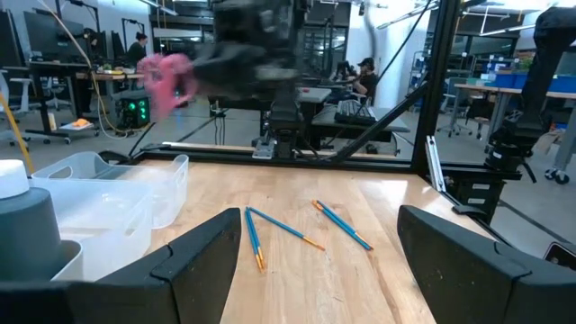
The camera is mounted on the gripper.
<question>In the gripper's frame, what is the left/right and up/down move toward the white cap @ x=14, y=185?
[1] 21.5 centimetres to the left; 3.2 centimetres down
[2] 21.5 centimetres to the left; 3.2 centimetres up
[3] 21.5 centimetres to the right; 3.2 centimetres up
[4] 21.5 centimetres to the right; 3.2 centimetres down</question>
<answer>1</answer>
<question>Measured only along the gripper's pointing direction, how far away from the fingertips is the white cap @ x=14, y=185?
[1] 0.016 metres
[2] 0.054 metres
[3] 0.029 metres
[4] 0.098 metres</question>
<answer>4</answer>
